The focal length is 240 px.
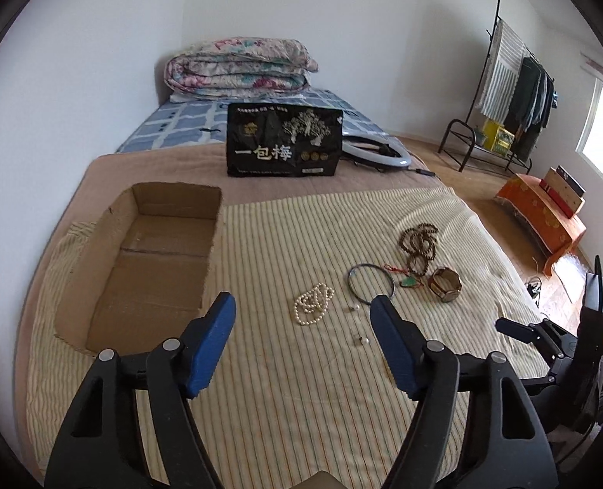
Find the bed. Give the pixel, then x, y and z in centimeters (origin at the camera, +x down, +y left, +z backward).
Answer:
(164,162), at (-18.9, 32.0, -46.9)

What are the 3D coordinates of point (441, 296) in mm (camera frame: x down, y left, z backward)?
(81, -213, -314)

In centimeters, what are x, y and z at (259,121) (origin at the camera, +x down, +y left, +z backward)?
(-23.4, 8.0, -41.1)

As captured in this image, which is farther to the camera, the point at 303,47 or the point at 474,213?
the point at 303,47

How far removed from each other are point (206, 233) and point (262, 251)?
8.9 centimetres

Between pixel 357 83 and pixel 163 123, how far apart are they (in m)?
1.401

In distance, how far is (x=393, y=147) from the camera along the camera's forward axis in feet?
2.208

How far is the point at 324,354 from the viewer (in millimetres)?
247

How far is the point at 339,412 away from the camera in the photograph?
0.666 ft

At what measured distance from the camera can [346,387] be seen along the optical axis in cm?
22.3

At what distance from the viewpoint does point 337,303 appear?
0.971 feet

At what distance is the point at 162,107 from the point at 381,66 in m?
1.527

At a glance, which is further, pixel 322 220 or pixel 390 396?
pixel 322 220

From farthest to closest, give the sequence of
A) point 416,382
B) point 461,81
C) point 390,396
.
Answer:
point 461,81
point 390,396
point 416,382

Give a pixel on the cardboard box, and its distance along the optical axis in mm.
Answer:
[145, 255], 287 mm

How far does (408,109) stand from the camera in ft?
5.463

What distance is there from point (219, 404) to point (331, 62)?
182.4 cm

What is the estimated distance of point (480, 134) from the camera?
4.857ft

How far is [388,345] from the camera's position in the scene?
0.088m
